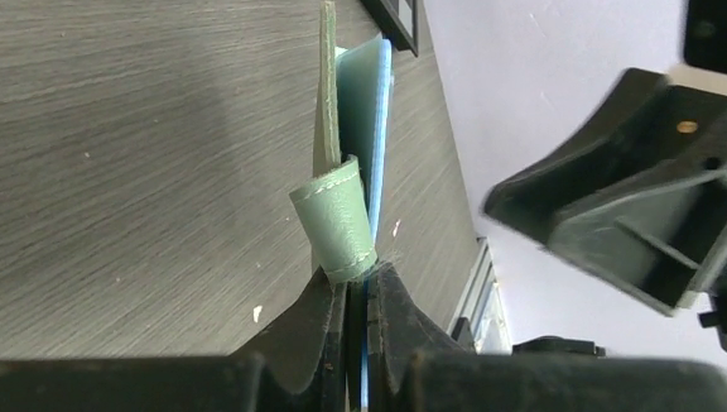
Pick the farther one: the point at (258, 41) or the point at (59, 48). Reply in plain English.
The point at (258, 41) lies farther out.
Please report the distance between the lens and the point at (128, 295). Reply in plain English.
Around 23.2 cm.
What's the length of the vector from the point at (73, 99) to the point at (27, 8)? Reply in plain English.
I get 3.7 cm.
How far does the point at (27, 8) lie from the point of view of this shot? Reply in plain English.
Depth: 20.6 cm.
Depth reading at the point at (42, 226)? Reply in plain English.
It's 20.1 cm away.
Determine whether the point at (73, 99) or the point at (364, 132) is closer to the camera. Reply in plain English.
The point at (364, 132), it seems.
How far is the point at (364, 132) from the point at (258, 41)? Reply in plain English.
Looks like 24.9 cm.
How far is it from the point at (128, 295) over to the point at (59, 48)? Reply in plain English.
Around 10.5 cm, point to point.
